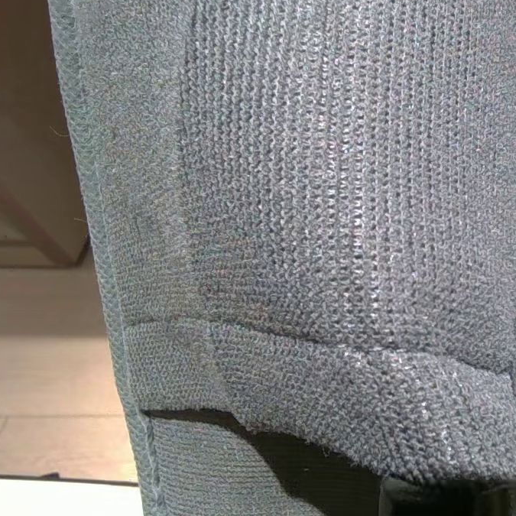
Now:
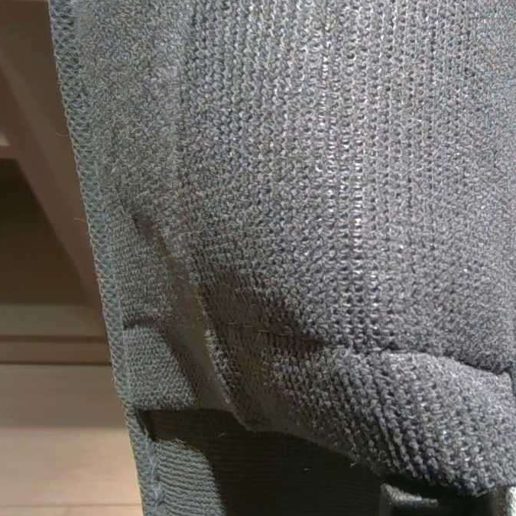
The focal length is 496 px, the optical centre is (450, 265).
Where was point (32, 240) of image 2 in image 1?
out of view
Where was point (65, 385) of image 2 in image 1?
[7, 289]
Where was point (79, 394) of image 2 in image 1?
[22, 299]
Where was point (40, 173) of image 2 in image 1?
out of view
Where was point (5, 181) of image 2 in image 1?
out of view
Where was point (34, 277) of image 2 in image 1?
out of view
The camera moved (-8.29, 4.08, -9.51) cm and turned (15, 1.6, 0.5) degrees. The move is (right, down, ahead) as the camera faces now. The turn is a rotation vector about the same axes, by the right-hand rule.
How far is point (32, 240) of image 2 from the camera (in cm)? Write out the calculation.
Same point in image 1: out of view, so can't triangulate
Estimated depth ≈ 96.5 cm
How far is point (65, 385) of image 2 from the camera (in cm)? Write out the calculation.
Same point in image 1: (7, 289)
Lens distortion: too large to triangulate
Estimated depth ≈ 81.9 cm
